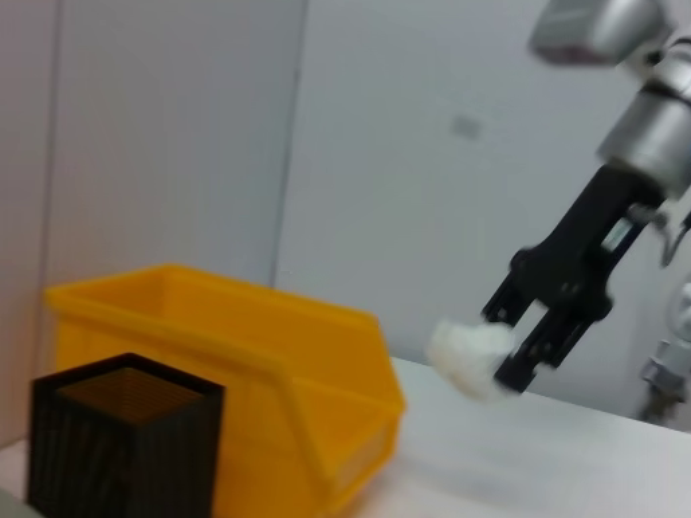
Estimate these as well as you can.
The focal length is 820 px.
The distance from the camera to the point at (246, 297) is 62.1 cm.
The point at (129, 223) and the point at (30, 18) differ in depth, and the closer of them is the point at (30, 18).
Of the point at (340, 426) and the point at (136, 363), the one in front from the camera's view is the point at (136, 363).
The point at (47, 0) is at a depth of 52.4 cm.
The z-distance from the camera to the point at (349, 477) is 51.0 cm.
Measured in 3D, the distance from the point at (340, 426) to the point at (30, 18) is 34.5 cm.
